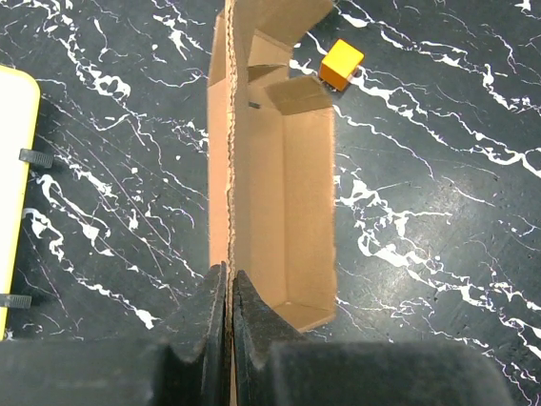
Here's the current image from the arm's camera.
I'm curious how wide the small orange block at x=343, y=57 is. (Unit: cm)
Approximately 3.0 centimeters.
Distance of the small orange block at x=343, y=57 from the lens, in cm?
The depth is 34.5 centimeters.
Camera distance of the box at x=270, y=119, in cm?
It's 31.4 centimeters away.
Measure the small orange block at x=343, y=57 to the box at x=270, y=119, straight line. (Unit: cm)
It comes to 10.3 centimeters.
